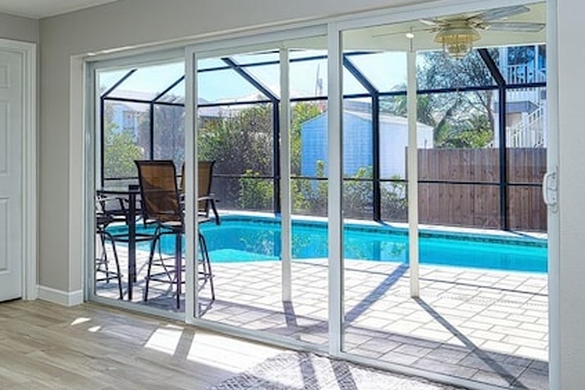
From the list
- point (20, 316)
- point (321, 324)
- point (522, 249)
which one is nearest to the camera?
point (522, 249)

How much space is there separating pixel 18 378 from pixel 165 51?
2400mm

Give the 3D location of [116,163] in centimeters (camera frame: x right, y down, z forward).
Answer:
(-140, -25, 466)

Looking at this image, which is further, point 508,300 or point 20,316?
point 20,316

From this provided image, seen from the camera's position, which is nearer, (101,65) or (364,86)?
(364,86)

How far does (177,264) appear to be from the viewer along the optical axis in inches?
173

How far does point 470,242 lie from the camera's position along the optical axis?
127 inches

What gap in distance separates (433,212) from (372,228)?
38 cm

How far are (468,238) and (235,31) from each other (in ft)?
6.26

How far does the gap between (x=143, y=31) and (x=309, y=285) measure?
7.03 feet

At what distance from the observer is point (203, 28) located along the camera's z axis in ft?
12.6

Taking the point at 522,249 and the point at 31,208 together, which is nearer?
the point at 522,249

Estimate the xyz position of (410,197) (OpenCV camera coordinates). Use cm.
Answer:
(65, 1, 336)

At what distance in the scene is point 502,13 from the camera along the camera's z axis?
295 centimetres

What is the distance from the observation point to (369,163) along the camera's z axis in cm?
347

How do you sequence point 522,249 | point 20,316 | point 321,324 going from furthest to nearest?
point 20,316 > point 321,324 > point 522,249

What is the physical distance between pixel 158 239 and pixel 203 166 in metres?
0.70

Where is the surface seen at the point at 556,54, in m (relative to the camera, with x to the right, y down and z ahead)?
(1.21, -0.65, 2.76)

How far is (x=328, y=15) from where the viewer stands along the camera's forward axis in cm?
339

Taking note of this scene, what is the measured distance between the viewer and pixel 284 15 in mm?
3489

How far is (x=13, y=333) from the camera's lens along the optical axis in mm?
4023

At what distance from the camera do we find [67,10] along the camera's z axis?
4.57m

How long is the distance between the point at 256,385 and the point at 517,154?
178cm
